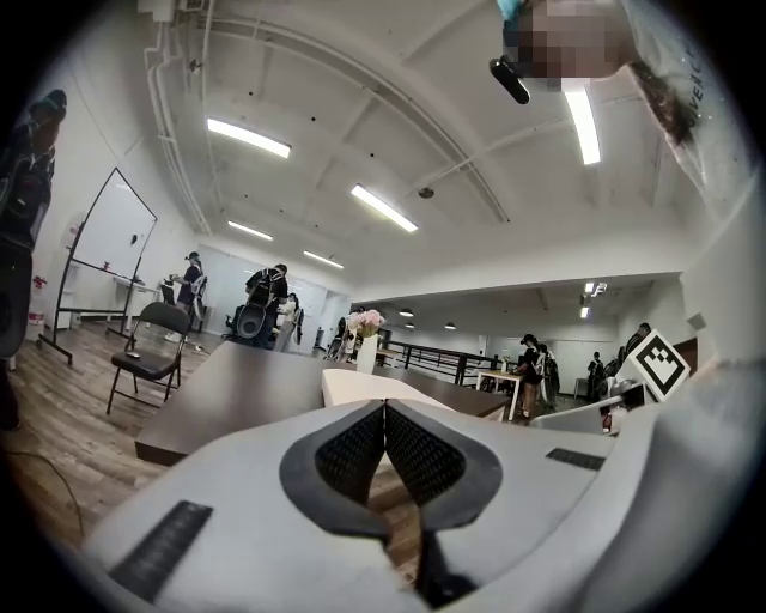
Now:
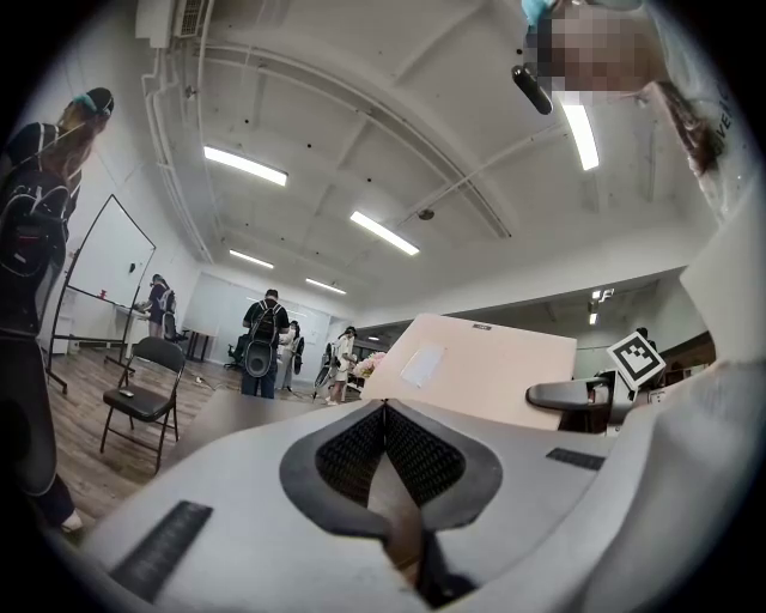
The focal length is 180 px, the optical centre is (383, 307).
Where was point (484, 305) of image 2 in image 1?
[478, 286]
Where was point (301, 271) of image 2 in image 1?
[299, 243]
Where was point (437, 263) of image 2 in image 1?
[436, 242]
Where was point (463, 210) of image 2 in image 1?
[464, 191]
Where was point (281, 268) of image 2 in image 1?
[280, 240]
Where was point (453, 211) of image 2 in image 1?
[453, 191]
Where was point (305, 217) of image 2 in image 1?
[306, 189]
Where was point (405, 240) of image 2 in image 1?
[404, 216]
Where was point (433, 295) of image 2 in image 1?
[429, 273]
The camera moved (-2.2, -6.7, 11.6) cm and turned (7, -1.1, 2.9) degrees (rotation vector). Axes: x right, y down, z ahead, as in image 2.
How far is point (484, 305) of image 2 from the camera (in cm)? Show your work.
Same point in image 1: (478, 286)
Lens distortion: small
With the camera's turn undone = (478, 286) rotated by (-7, 1.1, -2.9) degrees = (481, 303)
Shift in x = 481 - 484 = -3 px, too small to triangulate
Depth ~ 304.2 cm
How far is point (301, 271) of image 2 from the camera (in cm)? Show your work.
Same point in image 1: (299, 243)
Lens distortion: small
With the camera's turn undone = (299, 243) rotated by (-7, 1.1, -2.9) degrees = (303, 271)
Shift in x = 303 - 301 = 2 px, too small to triangulate
Depth ~ 583.4 cm
